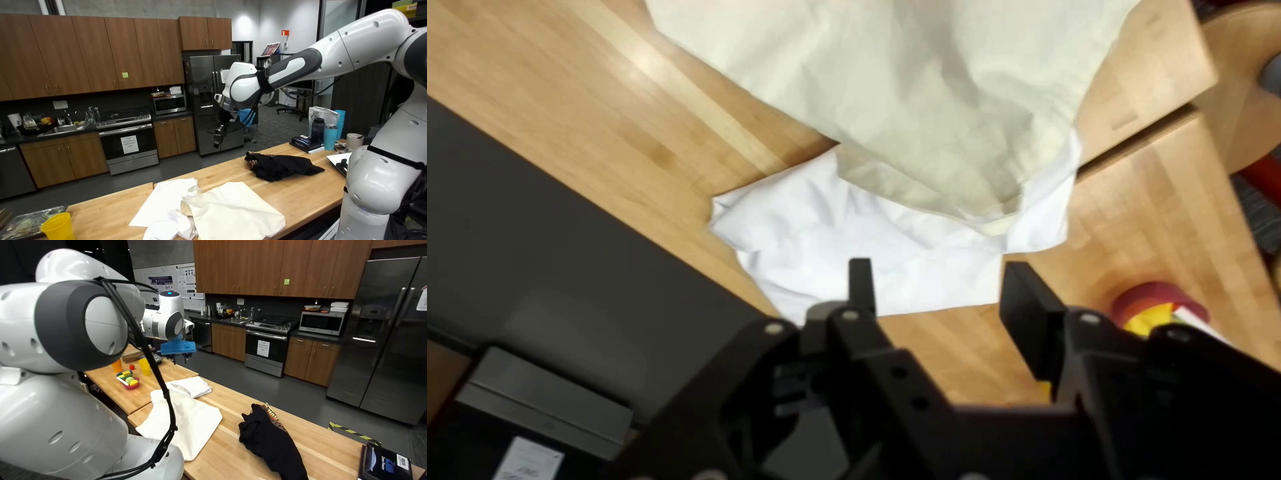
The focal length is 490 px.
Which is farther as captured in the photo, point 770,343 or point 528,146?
point 528,146

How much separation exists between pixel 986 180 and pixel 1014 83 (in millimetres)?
101

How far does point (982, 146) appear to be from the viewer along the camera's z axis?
1.521 ft

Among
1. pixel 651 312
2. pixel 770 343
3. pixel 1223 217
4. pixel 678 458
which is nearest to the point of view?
pixel 678 458

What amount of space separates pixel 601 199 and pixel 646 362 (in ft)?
6.336

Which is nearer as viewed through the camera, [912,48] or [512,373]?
[912,48]

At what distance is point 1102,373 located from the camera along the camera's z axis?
9.7cm

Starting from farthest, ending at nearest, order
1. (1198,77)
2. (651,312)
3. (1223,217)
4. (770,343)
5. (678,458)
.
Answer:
(651,312) → (1223,217) → (1198,77) → (770,343) → (678,458)

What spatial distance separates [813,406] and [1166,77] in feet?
1.806

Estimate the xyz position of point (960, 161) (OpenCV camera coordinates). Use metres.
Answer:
(0.103, -0.077, 0.477)

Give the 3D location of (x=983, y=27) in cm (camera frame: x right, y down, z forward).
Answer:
(10.3, -17.1, 39.3)

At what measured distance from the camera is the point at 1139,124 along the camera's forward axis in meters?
0.543

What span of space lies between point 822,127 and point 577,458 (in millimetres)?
2316

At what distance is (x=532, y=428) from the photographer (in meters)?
2.115

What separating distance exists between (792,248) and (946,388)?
0.423m

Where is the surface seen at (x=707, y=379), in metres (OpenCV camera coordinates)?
(-0.031, 0.029, 0.101)

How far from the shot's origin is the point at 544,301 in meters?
1.981

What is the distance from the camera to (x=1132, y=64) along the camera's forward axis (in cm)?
49.3

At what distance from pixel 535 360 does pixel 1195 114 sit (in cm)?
257.9

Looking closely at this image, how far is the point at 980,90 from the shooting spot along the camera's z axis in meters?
0.419

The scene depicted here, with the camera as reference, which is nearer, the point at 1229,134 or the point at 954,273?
the point at 954,273

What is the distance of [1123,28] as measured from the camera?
464mm

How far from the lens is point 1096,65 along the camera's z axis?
1.405 feet
